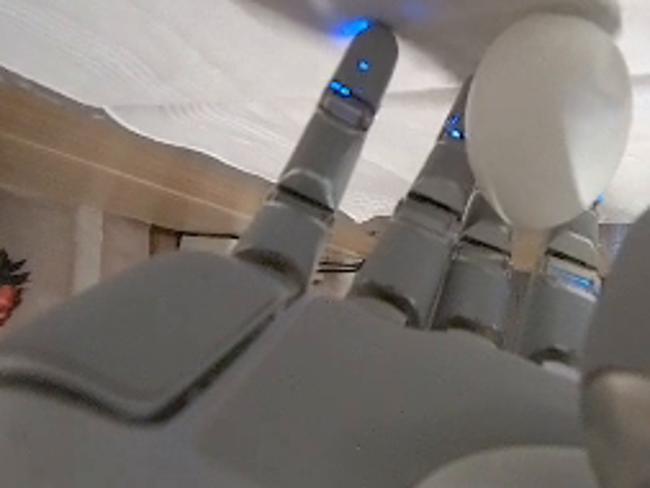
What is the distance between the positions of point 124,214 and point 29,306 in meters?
0.11

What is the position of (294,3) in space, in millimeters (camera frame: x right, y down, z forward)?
(-7, -58, 154)

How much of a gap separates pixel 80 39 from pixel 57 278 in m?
0.42

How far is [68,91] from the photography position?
0.27 m

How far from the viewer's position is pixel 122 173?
0.43 metres

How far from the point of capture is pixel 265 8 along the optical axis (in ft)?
0.53

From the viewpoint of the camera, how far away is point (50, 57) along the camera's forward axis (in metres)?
0.23

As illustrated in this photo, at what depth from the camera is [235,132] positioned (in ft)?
0.92

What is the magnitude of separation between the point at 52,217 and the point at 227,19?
0.47m

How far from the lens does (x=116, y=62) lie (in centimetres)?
22.1

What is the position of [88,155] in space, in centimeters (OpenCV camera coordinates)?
(-13.2, -5.1, 39.5)

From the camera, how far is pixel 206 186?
0.43 meters

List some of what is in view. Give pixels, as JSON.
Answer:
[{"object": "white toy egg", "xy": [548, 111]}]

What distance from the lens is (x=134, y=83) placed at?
0.24m
